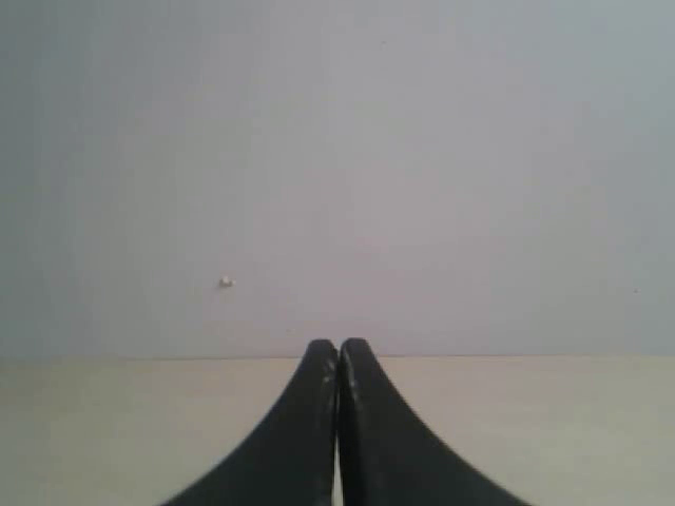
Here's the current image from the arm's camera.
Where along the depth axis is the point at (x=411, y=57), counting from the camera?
0.639 m
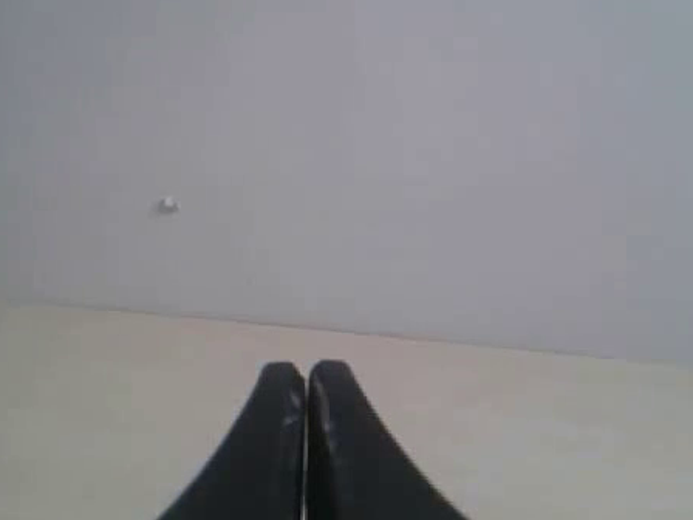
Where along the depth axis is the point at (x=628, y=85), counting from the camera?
0.623 m
